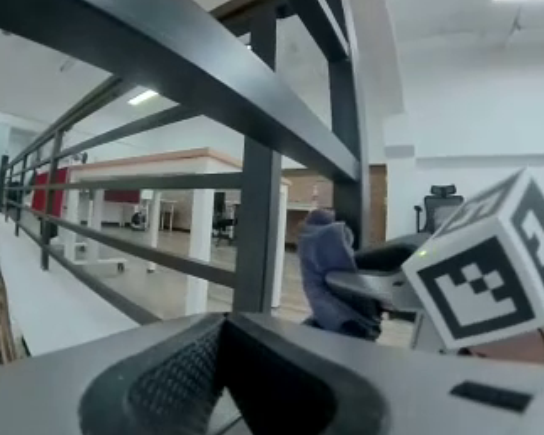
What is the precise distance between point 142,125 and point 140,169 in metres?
0.428

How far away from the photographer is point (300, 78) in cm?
441.3

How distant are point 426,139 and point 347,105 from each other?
12.914ft

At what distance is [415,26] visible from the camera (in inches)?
113.55

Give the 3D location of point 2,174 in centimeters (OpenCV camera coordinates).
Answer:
(-508.4, -67.9, 315.8)

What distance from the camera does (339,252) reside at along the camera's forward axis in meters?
0.272

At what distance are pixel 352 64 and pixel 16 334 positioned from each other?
12.447ft

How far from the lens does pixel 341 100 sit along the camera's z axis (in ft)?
1.118

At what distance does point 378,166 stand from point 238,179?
3910 mm

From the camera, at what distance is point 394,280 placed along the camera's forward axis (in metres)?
0.212

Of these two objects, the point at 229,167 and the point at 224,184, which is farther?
the point at 229,167

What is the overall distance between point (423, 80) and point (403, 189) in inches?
66.66

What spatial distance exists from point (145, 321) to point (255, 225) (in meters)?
0.424

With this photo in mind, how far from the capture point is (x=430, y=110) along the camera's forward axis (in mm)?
3393

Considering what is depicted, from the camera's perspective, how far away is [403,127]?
3.546m

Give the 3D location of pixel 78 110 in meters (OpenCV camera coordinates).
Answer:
(-0.895, -0.492, 0.904)

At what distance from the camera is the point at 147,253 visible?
1.930 feet

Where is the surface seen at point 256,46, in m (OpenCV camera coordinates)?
(-0.019, -0.329, 0.427)

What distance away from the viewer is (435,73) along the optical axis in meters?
3.272
